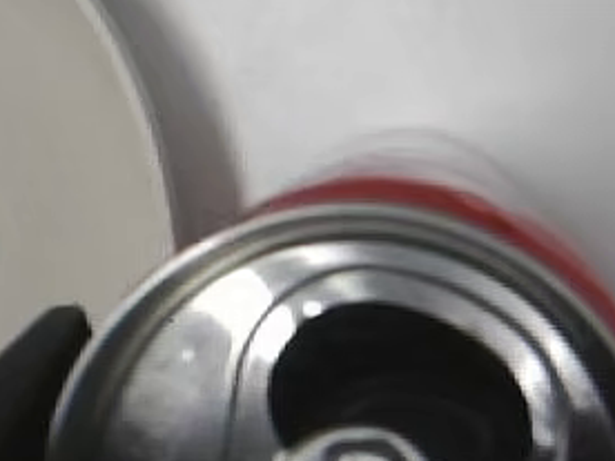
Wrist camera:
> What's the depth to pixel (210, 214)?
240 millimeters
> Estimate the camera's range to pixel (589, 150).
226 millimeters
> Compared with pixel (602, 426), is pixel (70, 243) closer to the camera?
no
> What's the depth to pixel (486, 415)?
90 millimeters
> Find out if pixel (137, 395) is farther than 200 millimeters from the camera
no
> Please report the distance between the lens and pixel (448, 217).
91 millimeters
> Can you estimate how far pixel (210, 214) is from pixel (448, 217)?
153 millimeters
